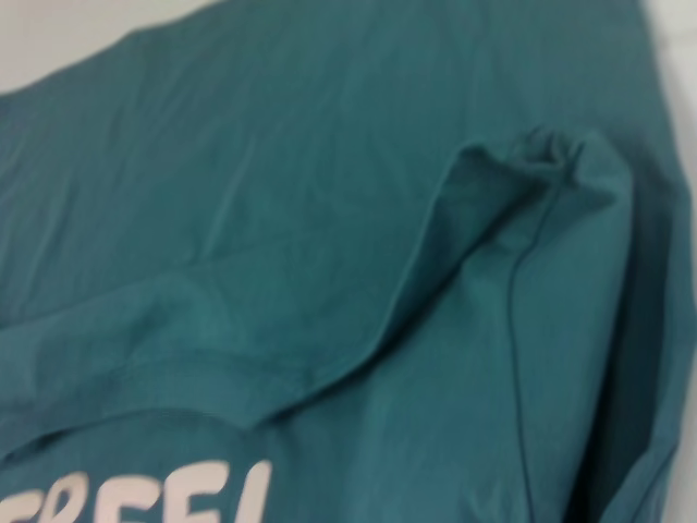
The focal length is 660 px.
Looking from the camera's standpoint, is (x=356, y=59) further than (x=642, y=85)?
Yes

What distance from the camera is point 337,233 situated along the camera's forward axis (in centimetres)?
32.9

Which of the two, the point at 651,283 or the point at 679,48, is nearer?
the point at 651,283

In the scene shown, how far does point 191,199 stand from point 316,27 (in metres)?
0.137

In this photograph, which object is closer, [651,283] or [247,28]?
[651,283]

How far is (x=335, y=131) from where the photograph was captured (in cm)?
36.8

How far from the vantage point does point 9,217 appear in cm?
48.2

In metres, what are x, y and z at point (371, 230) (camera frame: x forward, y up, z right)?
(0.321, 0.016, 0.008)

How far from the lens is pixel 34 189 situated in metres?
0.486

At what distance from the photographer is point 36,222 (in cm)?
46.3

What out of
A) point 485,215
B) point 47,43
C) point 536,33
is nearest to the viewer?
point 485,215

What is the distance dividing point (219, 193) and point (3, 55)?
0.387 m

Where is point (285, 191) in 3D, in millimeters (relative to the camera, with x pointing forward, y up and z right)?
(362, 40, -38)

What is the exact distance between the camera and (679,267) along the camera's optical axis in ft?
0.800

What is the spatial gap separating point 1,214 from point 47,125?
0.081 meters

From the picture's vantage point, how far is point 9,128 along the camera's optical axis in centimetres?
55.0

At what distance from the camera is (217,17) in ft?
1.592

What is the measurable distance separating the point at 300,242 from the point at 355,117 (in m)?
0.082

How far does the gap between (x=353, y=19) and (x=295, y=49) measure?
0.042m

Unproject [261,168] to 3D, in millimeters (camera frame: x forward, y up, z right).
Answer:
(380, 55, -54)

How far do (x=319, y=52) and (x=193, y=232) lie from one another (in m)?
0.136

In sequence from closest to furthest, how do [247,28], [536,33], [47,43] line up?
[536,33] < [247,28] < [47,43]

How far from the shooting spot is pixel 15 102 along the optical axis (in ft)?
1.860
